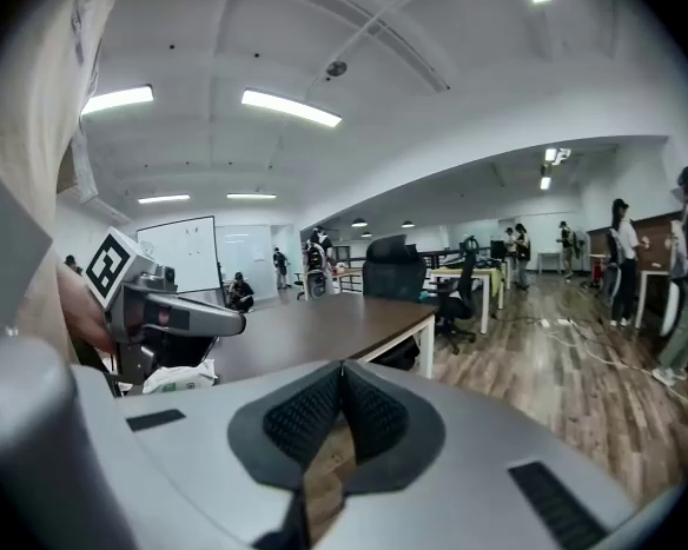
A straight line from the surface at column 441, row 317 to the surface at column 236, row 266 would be 5.24 metres long.
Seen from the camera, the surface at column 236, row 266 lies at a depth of 4.78 metres.
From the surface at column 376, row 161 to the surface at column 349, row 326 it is 3.32 metres.
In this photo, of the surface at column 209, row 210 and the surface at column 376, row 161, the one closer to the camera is the surface at column 376, row 161.
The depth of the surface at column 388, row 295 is 1.14 metres.
